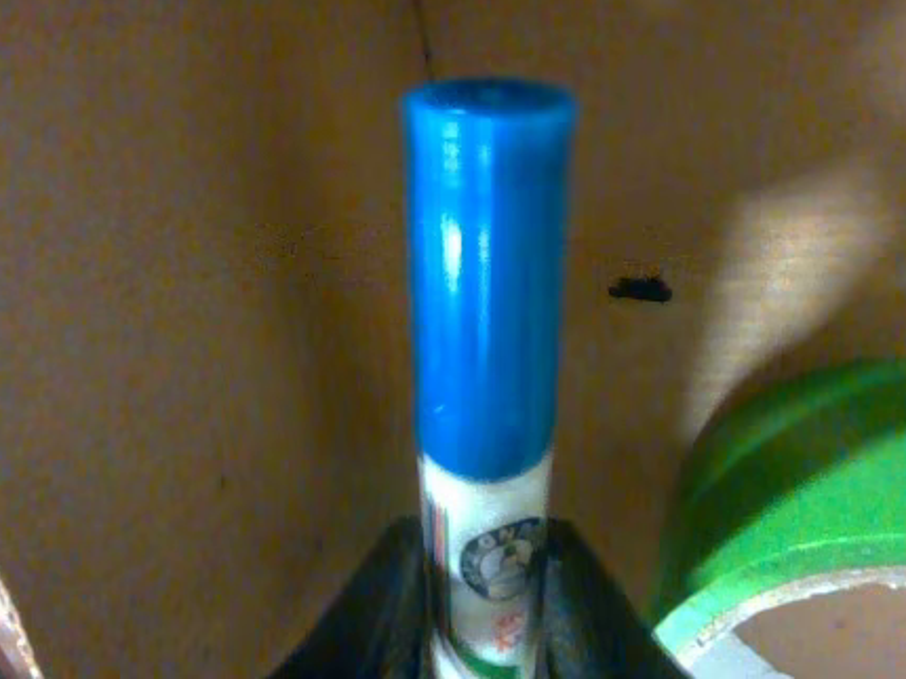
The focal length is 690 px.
Prompt: You're trying to reach the big tape roll at 904,471. Move left or right?
Response: Horizontally, the big tape roll at 904,471 is offset from the gripper to the right.

Prompt: Find the gripper displacement, left-right and up-down in the camera view, that aligns it with the blue marker.
Response: The planar move that aligns the end effector with the blue marker is 0.1 centimeters right and 6.0 centimeters up.

Prompt: need the TCP aimed at the big tape roll at 904,471, camera frame up or down?
Response: Aiming the end effector at the big tape roll at 904,471 requires, in the camera image, a move up.

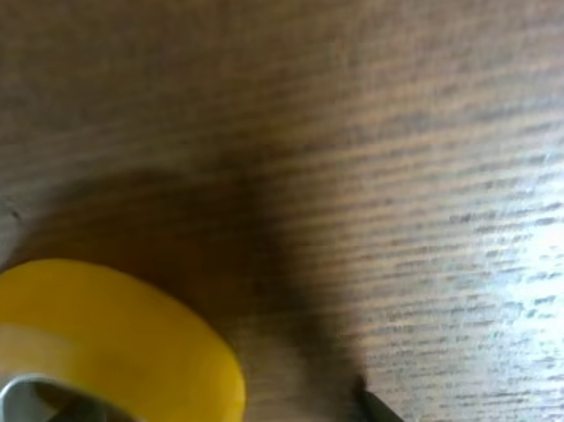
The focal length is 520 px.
Prompt: You're trying to reach the big tape roll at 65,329. Move left or right?
Response: Horizontally, the big tape roll is offset from the gripper to the left.

Prompt: need the TCP aimed at the big tape roll, camera frame up or down?
Response: Aiming the end effector at the big tape roll requires, in the camera image, a move up.

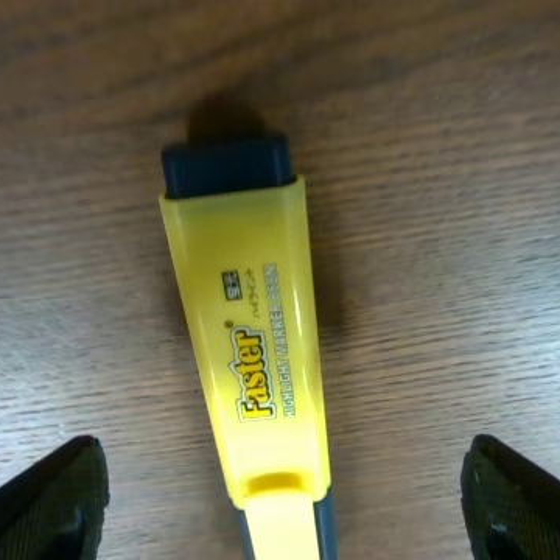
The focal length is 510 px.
Prompt: need the TCP aimed at the yellow marker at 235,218, camera frame up or down?
Response: Aiming the end effector at the yellow marker requires, in the camera image, a move up.

